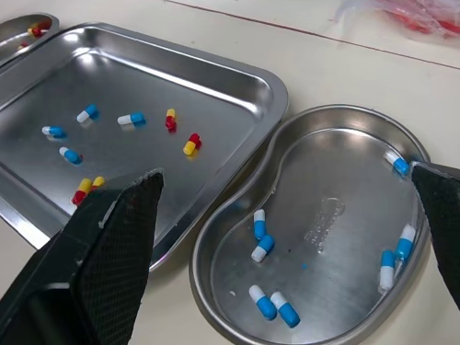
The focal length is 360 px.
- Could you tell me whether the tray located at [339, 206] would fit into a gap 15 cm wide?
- Yes.
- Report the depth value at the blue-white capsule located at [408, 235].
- 20.7 cm.
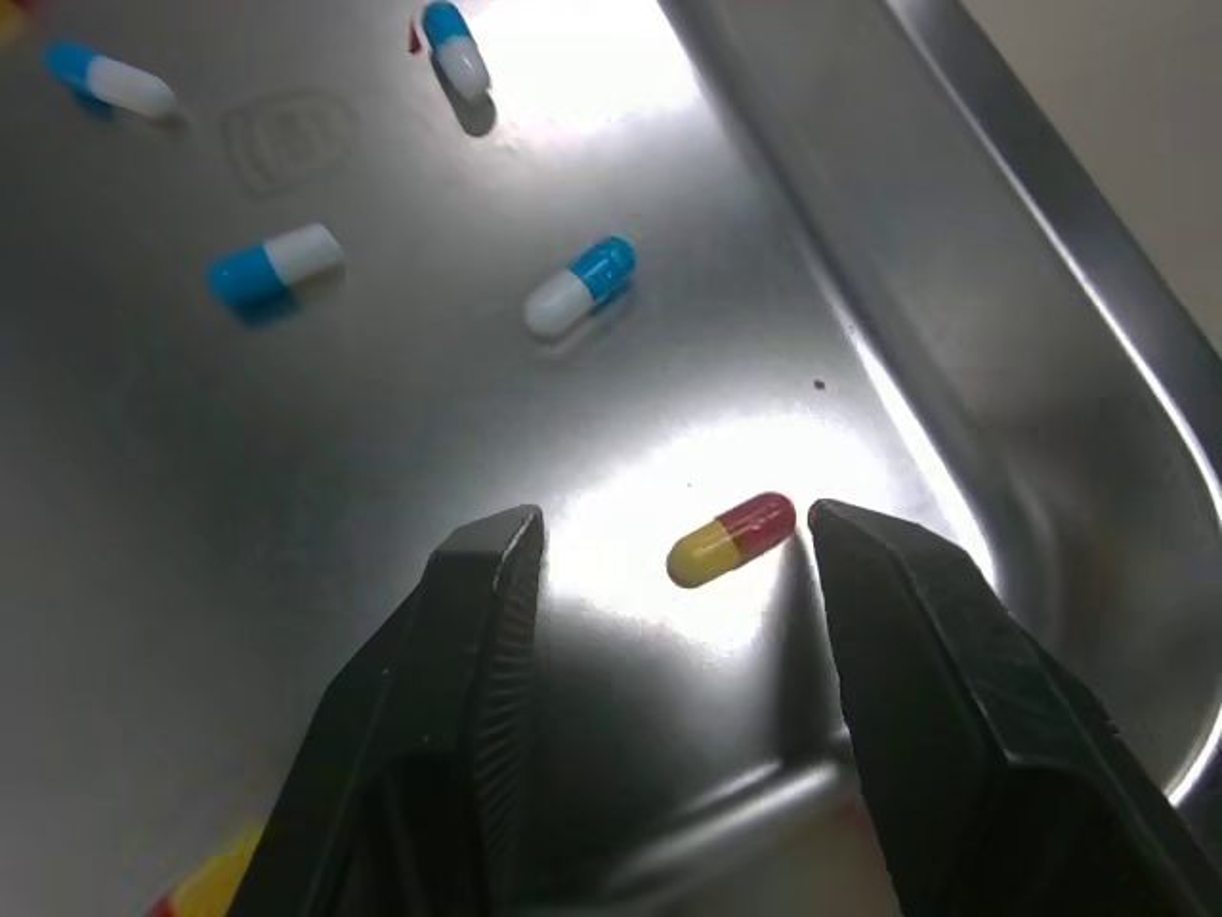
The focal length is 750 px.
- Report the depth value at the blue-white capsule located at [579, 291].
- 11.3 cm.
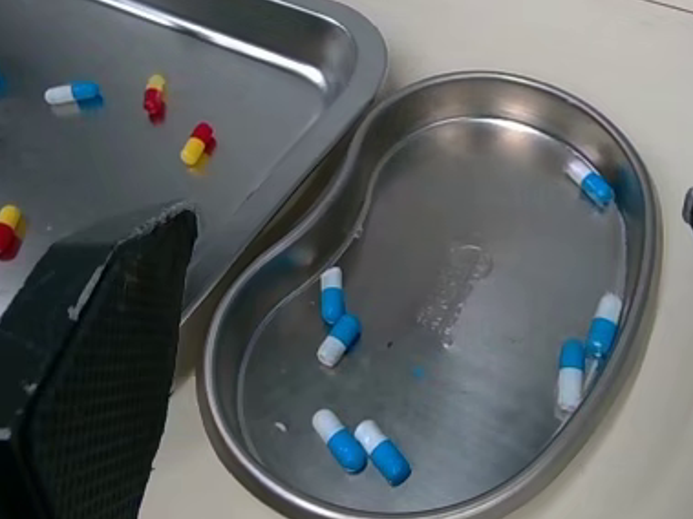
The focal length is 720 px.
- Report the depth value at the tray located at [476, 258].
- 24.9 cm.
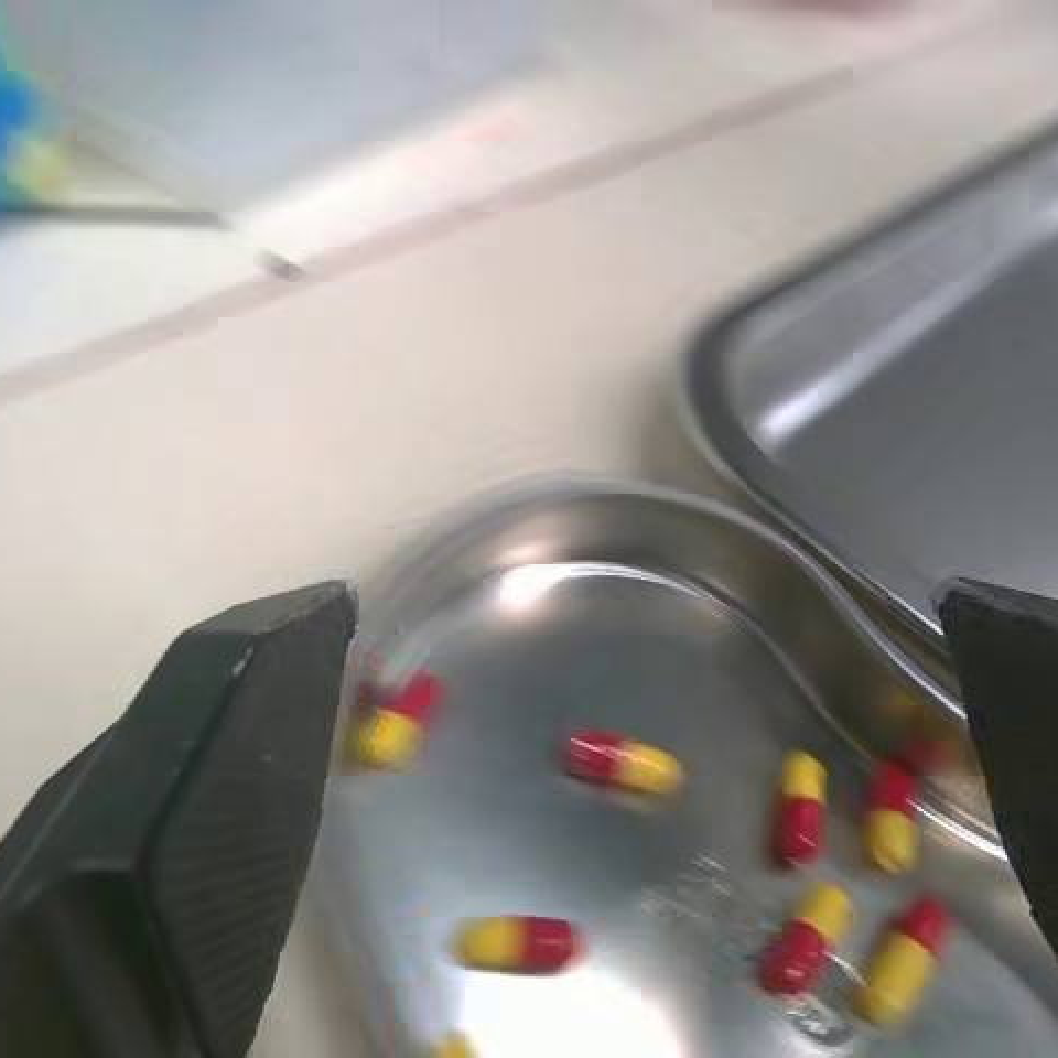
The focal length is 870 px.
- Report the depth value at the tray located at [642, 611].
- 18.7 cm.
